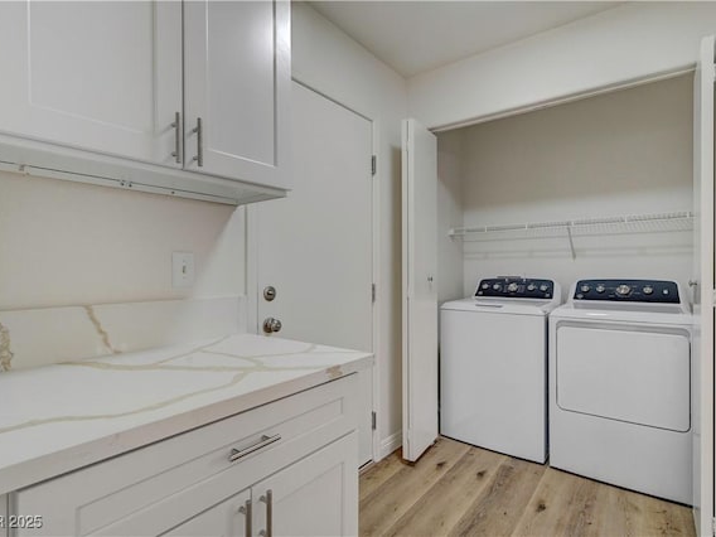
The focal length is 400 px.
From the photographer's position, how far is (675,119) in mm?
2365

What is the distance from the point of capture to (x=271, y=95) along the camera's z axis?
1.33 m

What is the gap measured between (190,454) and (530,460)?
7.11 feet

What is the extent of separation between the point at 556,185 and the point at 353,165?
1567 mm

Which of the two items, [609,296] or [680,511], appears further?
[609,296]

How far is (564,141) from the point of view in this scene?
2.77 meters

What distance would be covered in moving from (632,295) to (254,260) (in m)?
2.10

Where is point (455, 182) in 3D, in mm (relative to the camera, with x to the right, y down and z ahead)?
(782, -688, 3145)

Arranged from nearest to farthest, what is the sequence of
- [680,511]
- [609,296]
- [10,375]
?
[10,375]
[680,511]
[609,296]

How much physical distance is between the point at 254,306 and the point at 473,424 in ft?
5.52

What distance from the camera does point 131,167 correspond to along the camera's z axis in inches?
40.7

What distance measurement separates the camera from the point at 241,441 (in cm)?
87

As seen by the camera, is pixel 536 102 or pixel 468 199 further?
pixel 468 199

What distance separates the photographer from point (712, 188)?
4.52 feet

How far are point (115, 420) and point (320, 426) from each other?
0.49 m

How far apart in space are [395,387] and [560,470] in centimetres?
103

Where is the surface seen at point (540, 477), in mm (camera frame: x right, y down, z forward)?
(1002, 1144, 2147)

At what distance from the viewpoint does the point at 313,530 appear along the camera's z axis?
3.39 feet

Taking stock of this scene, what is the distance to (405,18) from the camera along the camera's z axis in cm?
198

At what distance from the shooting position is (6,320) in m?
1.06

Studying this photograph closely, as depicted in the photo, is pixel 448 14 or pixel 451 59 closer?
pixel 448 14

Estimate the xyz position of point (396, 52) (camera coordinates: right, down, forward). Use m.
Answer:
(0.22, -1.24, 2.29)

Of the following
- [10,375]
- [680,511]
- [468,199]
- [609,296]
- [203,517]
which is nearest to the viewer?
[203,517]
